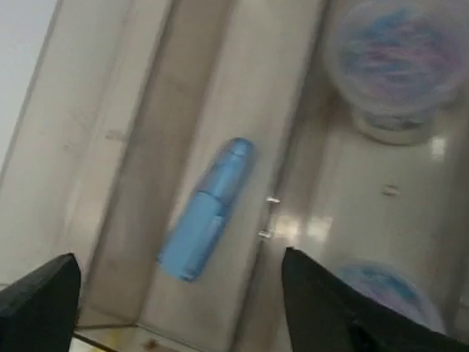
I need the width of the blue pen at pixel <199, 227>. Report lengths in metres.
Probably around 0.023 metres.
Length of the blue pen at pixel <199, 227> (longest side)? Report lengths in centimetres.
8.4 centimetres.
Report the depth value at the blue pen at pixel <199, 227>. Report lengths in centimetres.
Roughly 26.8 centimetres.
